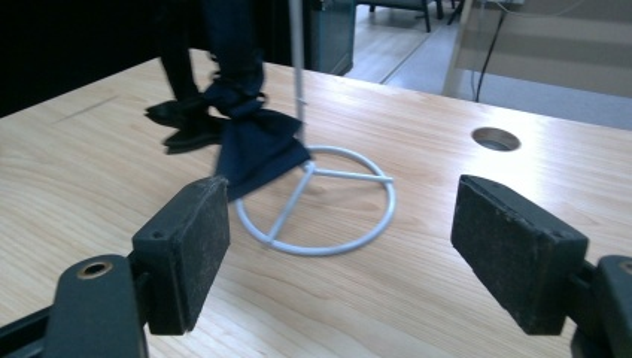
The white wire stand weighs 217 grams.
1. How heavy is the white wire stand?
The white wire stand weighs 217 grams.
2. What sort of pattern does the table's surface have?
It has a light wood-grain pattern.
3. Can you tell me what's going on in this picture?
A robot gripper's two dark fingers face a wooden-looking table where dark fabric hangs by a white wire stand with a ring-shaped base.
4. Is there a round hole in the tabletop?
Yes, there is.
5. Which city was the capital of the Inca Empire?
Cusco
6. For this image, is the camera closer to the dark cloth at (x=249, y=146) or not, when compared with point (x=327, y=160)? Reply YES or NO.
YES
